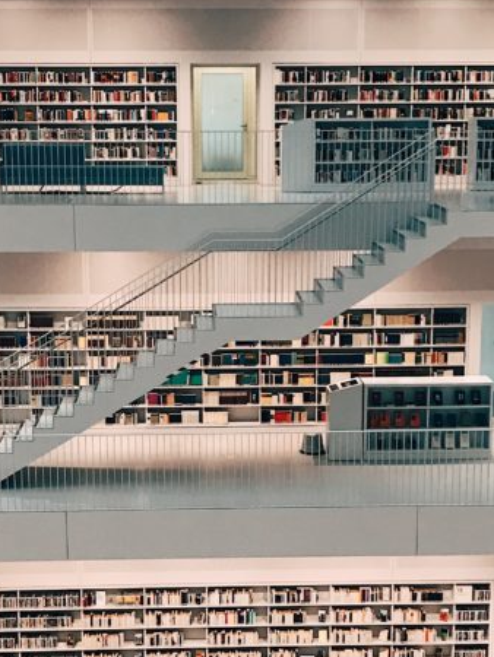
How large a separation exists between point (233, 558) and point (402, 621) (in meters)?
2.14

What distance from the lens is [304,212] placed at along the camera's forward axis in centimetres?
1355

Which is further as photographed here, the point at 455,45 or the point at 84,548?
the point at 455,45

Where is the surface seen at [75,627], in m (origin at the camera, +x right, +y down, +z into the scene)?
(-1.68, 2.92, 13.64)

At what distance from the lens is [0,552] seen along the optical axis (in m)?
12.2

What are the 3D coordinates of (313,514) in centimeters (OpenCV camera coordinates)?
(58, 162, 1224)

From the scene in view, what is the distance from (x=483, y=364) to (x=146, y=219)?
4.43 metres

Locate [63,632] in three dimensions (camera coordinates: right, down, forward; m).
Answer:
(-1.80, 2.99, 13.68)

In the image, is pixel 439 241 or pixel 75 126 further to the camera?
pixel 75 126

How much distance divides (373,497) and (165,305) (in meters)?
3.52

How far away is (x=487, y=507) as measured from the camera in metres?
12.3

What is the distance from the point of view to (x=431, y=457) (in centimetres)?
1376

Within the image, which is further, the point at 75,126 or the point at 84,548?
the point at 75,126

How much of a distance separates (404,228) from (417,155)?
0.97 metres

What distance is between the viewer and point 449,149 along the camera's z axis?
1529cm

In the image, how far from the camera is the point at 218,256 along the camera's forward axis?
14604 millimetres

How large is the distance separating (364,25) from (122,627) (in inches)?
263

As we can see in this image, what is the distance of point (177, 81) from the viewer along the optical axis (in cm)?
1508

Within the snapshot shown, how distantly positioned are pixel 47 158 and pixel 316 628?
5338mm

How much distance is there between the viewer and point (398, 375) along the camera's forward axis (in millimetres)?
15158

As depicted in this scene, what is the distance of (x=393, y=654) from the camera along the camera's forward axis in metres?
13.9
